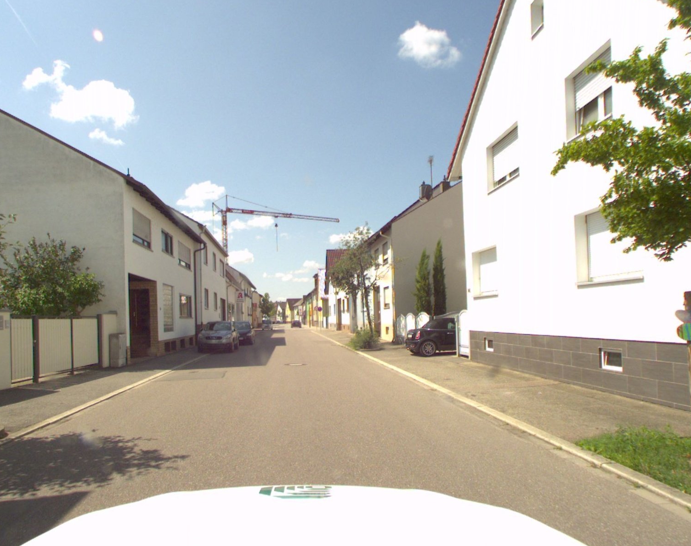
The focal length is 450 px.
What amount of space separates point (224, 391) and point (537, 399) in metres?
6.03

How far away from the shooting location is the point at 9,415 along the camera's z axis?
259 inches

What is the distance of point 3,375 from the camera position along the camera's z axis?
8.96 m

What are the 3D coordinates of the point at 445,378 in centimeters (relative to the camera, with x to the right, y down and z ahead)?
(231, 251, 1078)

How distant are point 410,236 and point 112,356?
58.0 ft

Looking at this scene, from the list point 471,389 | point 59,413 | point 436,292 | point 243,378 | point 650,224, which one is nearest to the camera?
point 650,224

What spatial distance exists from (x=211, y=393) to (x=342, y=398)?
113 inches

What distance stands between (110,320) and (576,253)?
1362 cm

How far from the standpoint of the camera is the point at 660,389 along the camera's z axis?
737 cm

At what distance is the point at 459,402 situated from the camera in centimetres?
826

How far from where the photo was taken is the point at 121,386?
10.2m

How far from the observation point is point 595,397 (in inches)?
322

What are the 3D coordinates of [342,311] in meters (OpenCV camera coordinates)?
(-0.61, 4.17, 47.90)

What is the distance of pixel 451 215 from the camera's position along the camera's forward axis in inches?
1060

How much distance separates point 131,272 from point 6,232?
10.3 meters

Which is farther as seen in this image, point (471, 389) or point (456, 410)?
point (471, 389)

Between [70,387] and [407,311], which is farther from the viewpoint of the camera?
[407,311]

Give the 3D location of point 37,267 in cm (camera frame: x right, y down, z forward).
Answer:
(-1002, -22, 1340)

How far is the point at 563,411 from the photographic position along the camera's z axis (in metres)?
7.14

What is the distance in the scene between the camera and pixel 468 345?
50.7 ft

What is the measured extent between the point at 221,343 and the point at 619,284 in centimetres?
1718

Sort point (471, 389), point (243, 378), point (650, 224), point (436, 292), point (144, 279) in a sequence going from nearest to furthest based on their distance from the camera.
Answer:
point (650, 224) < point (471, 389) < point (243, 378) < point (144, 279) < point (436, 292)

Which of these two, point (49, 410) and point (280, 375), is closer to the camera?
point (49, 410)
